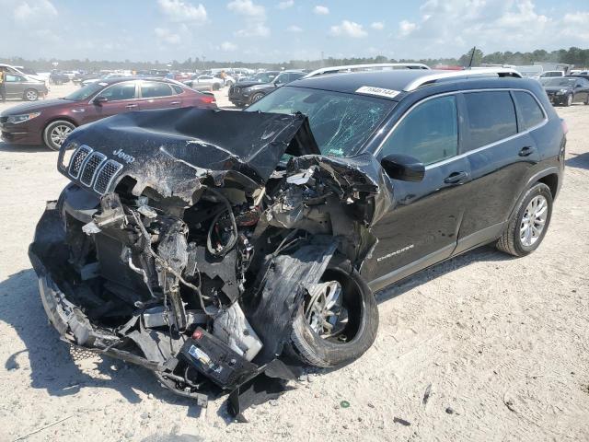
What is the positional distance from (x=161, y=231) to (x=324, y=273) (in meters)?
1.14

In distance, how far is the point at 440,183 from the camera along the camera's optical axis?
11.7ft

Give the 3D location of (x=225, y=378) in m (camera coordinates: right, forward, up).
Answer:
(-0.41, 2.72, -0.93)

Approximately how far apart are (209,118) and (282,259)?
4.22ft

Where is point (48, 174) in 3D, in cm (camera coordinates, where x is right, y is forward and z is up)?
(-432, 805, 81)

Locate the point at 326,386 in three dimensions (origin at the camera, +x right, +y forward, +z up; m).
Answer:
(0.21, 3.02, -1.09)

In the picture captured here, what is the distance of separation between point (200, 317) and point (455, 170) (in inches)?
89.8

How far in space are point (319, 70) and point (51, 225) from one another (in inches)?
126

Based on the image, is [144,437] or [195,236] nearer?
[144,437]

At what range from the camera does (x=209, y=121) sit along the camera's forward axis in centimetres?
349

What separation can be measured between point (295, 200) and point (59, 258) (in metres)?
2.05

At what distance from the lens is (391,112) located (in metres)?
3.45

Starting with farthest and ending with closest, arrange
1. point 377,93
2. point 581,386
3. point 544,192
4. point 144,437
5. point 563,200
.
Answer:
1. point 563,200
2. point 544,192
3. point 377,93
4. point 581,386
5. point 144,437

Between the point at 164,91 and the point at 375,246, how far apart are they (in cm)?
985

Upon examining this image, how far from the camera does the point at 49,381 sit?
9.80 feet

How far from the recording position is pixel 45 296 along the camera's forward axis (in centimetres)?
315

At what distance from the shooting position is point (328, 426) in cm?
269

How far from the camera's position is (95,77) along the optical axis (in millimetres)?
40062

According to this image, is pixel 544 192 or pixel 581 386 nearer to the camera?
pixel 581 386

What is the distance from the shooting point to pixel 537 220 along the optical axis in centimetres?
498

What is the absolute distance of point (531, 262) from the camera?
487 cm

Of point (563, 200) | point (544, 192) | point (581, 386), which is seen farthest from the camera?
point (563, 200)
